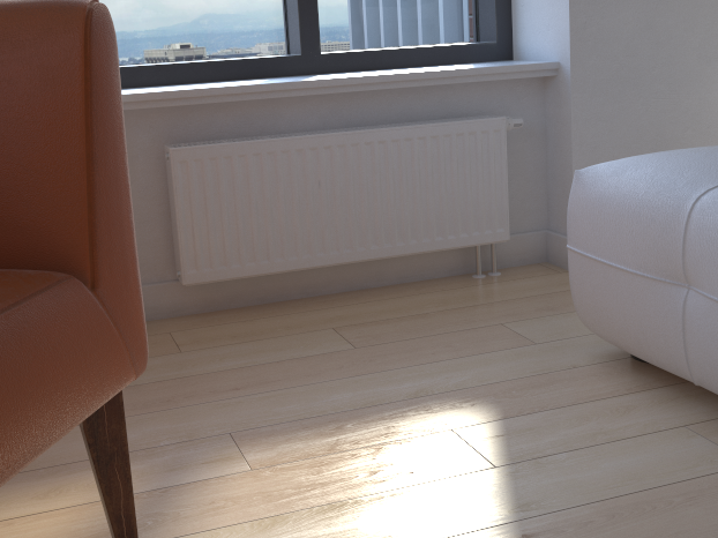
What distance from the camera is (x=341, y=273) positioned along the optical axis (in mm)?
2873

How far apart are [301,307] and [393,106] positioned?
614 millimetres

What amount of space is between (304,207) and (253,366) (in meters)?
0.55

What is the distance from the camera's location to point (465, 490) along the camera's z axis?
1.65 meters

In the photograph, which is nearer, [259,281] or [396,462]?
[396,462]

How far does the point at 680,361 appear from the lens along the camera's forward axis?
1923 mm

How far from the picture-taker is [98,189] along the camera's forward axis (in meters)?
1.35

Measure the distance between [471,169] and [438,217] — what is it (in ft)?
0.54

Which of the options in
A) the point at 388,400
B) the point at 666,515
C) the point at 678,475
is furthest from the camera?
the point at 388,400

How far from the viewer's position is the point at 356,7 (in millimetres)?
3067

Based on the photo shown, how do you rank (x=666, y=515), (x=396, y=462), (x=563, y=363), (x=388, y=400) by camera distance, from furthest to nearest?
(x=563, y=363), (x=388, y=400), (x=396, y=462), (x=666, y=515)

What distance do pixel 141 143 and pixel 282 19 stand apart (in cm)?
65

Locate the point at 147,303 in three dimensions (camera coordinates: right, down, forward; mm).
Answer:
(-557, 89, 2712)

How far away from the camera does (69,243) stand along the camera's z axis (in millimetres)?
1338

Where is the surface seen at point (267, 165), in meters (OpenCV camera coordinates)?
(-0.24, -0.27, 2.64)

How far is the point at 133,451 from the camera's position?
1886 millimetres

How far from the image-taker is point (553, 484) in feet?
5.42

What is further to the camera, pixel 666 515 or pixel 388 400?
pixel 388 400

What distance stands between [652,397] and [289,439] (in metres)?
0.70

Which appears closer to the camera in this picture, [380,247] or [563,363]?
[563,363]

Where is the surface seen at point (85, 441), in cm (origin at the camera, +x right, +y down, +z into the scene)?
(-38, 24, 146)

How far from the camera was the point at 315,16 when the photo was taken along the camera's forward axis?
2.91 metres

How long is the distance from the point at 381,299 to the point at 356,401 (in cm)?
75
